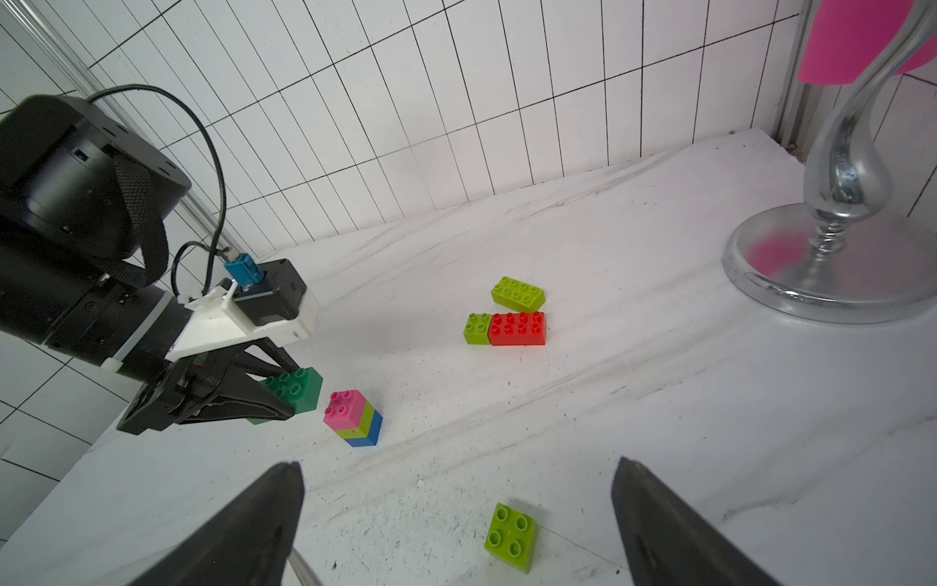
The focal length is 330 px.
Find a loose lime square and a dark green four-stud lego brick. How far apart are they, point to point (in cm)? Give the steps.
Loose lime square: at (510, 536), depth ≈ 24.9 cm
Dark green four-stud lego brick: at (296, 387), depth ≈ 29.6 cm
Difference in the image plane ≈ 20.7 cm
Depth difference = 29.6 - 24.9 = 4.7 cm
Total distance = sqrt(difference in the image plane^2 + depth difference^2) = sqrt(20.7^2 + 4.7^2) = 21.2 cm
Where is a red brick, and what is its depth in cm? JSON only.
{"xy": [517, 328], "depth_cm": 37.9}
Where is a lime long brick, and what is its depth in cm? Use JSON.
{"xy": [517, 294], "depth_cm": 42.3}
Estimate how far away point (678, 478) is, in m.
0.253
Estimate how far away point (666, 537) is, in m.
0.074
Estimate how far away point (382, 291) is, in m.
0.575
